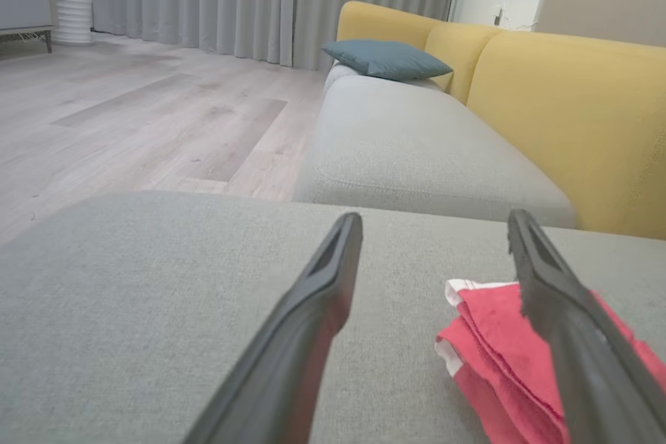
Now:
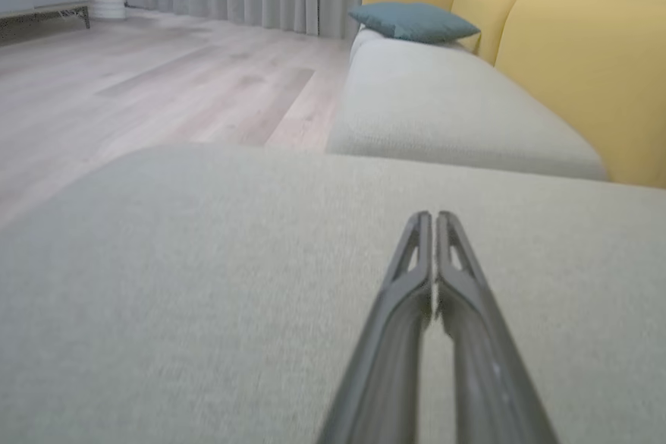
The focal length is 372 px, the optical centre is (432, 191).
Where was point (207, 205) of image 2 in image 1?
[160, 269]
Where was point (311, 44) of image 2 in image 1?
[284, 75]
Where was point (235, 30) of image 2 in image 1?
[206, 59]
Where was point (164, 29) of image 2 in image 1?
[132, 55]
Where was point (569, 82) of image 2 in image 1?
[538, 125]
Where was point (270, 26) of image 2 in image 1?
[242, 56]
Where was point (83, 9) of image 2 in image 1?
[46, 33]
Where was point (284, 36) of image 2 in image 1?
[256, 67]
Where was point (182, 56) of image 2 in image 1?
[148, 84]
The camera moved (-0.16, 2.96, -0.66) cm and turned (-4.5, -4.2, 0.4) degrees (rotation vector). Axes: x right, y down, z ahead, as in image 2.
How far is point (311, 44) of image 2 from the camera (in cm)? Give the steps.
In image 1: (284, 75)
Lens distortion: small
With the camera's turn undone = (284, 75) rotated by (4.5, 4.2, -0.4) degrees = (310, 47)
Shift in y = 47 − 44 = 3 px, too small to triangulate
Estimated depth ≈ 301.9 cm
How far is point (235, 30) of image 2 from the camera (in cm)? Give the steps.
In image 1: (206, 59)
Lens distortion: small
With the camera's turn undone = (206, 59) rotated by (4.5, 4.2, -0.4) degrees = (235, 33)
Shift in y = 33 − 30 = 3 px, too small to triangulate
Estimated depth ≈ 300.2 cm
